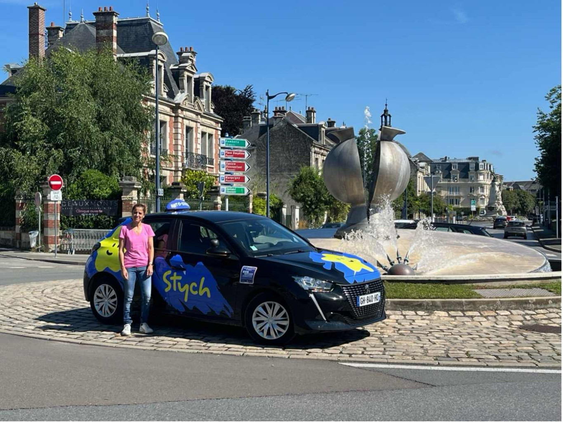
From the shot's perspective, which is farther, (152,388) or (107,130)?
(107,130)

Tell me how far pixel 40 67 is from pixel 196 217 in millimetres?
29290

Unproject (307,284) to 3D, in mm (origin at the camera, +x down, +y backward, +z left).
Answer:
(868, -7957, -305)

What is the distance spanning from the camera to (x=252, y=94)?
233 feet

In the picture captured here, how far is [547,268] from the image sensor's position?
15.4m

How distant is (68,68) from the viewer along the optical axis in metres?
34.8

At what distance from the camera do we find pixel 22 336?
360 inches

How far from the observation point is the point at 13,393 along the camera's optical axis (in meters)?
6.06

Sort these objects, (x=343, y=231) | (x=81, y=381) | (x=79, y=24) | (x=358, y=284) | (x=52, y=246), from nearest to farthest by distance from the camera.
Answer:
(x=81, y=381) < (x=358, y=284) < (x=343, y=231) < (x=52, y=246) < (x=79, y=24)

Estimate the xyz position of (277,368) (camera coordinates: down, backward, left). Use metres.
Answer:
(1.66, -7.05, 0.04)

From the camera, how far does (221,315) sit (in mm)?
8594

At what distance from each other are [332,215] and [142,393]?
51.6 meters

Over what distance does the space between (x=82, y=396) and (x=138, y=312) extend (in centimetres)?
422

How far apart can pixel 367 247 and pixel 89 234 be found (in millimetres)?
17225

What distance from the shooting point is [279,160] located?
68.2 meters

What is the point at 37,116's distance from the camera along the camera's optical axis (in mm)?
34469

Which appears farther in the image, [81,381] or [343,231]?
[343,231]

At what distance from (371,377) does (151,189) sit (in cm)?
3166

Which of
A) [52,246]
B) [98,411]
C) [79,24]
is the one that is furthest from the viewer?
[79,24]

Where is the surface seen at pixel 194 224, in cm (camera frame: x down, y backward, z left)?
(19, -925, 120)

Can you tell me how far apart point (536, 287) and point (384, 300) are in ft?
13.9

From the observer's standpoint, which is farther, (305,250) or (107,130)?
(107,130)

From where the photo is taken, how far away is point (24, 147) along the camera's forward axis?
3409 cm
